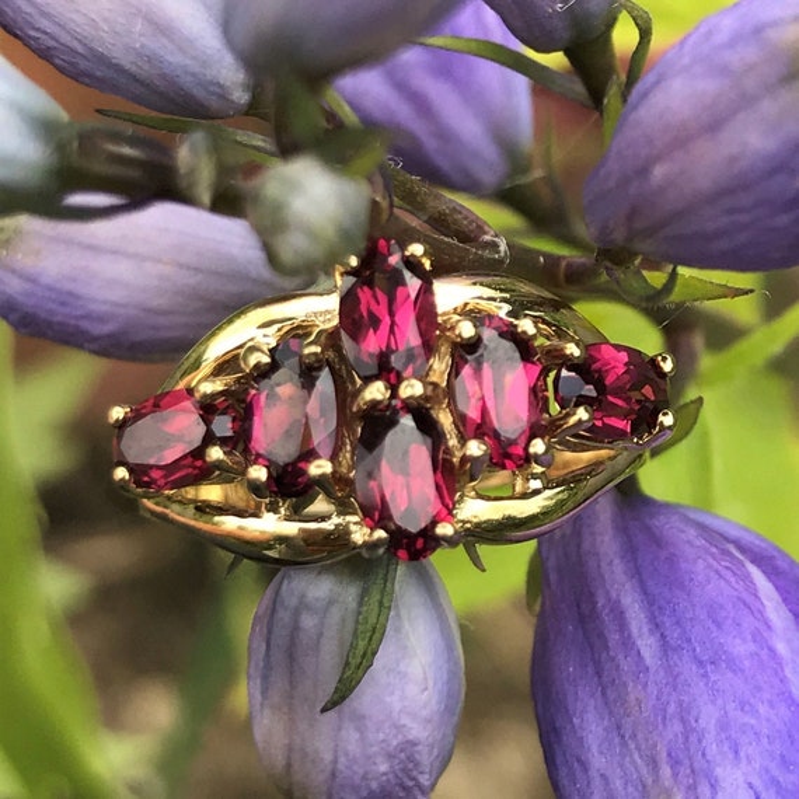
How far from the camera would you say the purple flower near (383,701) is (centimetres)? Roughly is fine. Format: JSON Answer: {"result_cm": 7}
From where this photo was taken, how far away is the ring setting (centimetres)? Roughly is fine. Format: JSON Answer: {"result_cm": 6}
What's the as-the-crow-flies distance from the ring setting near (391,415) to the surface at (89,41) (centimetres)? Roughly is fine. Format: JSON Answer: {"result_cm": 2}
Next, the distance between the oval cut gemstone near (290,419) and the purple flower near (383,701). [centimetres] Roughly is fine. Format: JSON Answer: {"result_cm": 2}
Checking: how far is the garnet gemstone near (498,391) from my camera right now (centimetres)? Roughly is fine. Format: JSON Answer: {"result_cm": 6}
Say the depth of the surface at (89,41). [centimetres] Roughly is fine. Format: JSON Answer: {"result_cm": 6}
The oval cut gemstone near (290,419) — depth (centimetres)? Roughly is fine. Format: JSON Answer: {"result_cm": 6}
